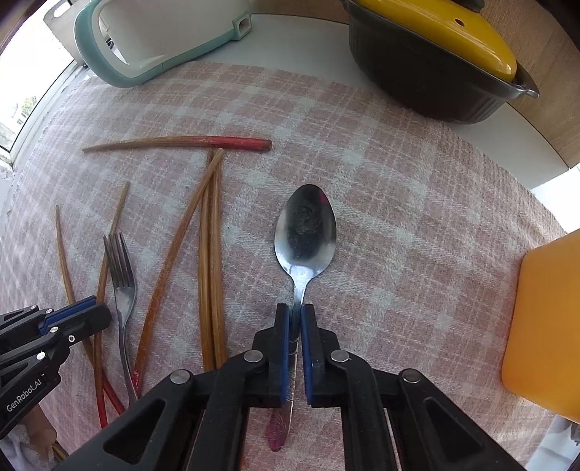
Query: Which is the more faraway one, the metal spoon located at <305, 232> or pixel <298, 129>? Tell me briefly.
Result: Probably pixel <298, 129>.
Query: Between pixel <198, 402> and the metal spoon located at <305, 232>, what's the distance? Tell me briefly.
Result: About 3.7 inches apart.
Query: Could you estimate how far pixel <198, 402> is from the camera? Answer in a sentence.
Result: The camera is 2.3 inches from pixel <198, 402>.
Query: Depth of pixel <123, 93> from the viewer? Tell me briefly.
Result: Looks like 6.9 inches.
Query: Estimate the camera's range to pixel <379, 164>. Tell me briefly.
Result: Somewhere near 5.2 inches.
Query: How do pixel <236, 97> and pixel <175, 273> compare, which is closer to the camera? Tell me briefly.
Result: Going with pixel <175, 273>.
